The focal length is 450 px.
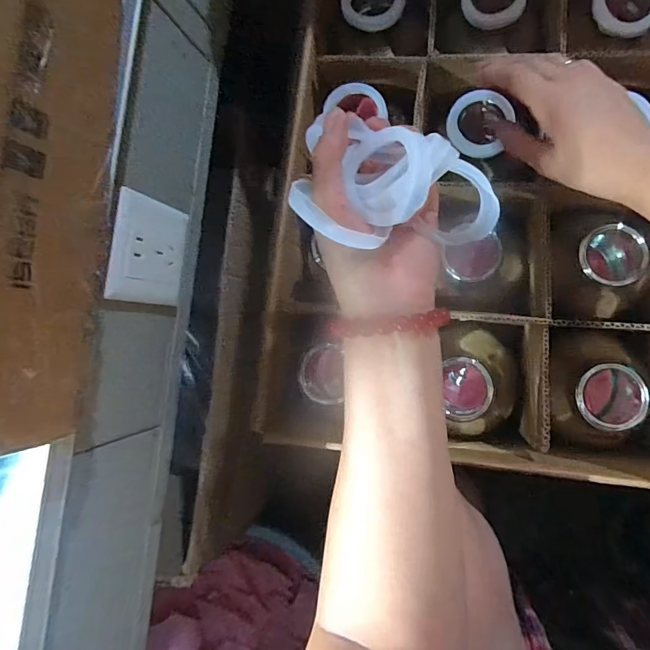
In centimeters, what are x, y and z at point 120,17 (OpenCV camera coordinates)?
(-12.7, -19.6, 28.3)

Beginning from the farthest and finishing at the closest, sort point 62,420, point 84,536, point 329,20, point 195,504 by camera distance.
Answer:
point 195,504 > point 329,20 > point 84,536 > point 62,420

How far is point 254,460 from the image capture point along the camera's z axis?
28.69 inches

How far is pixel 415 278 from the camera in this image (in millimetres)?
258

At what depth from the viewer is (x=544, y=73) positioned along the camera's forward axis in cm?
27.5

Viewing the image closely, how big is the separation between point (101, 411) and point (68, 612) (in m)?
0.14

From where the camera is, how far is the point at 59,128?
0.805ft

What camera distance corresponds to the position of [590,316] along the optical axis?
15.35 inches

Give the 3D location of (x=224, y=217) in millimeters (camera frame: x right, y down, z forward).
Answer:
(-109, -124, 514)

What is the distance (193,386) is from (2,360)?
0.26 m

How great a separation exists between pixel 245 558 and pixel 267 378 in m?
0.48

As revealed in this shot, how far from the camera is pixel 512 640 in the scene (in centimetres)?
35.7

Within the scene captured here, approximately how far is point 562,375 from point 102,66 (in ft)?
1.36

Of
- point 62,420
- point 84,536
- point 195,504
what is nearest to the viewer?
point 62,420

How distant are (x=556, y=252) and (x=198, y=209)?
34.4 centimetres

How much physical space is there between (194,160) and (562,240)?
13.96 inches

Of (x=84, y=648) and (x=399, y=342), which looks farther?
(x=84, y=648)

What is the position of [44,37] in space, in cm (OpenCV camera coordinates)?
(-14.0, -14.7, 23.2)

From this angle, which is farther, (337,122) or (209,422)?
(209,422)

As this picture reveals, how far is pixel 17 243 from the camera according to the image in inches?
9.03

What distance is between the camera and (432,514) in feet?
0.89

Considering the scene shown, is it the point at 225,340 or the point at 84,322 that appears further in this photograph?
the point at 225,340

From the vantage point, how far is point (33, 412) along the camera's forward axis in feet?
0.81
